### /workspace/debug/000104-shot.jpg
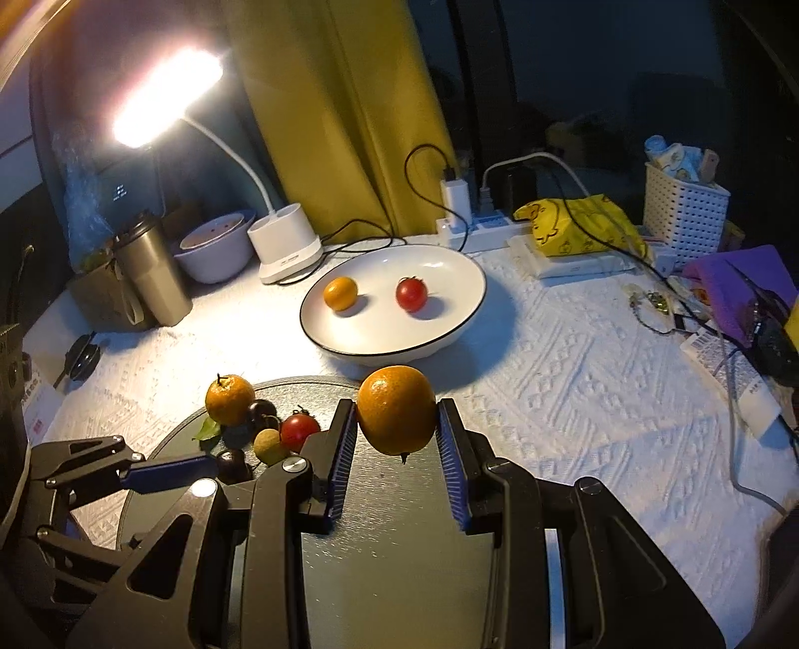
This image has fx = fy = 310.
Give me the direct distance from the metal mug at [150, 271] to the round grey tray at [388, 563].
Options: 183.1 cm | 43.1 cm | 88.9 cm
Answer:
43.1 cm
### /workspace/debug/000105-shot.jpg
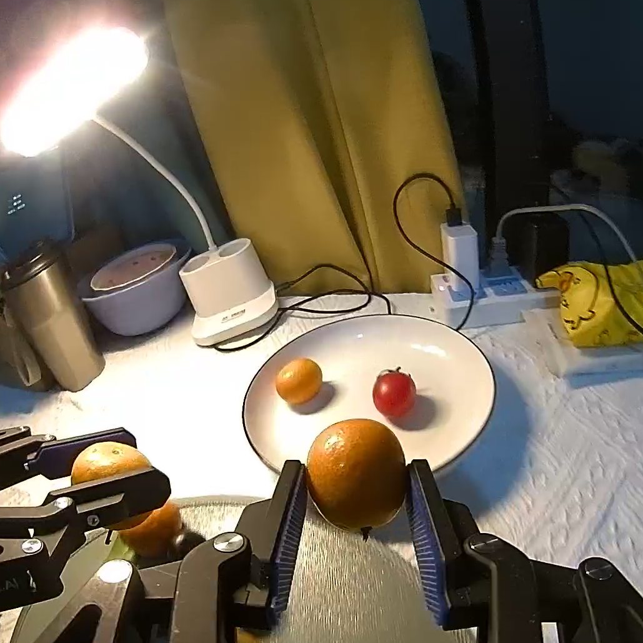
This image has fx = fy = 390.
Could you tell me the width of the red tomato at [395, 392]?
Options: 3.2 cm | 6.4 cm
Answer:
3.2 cm
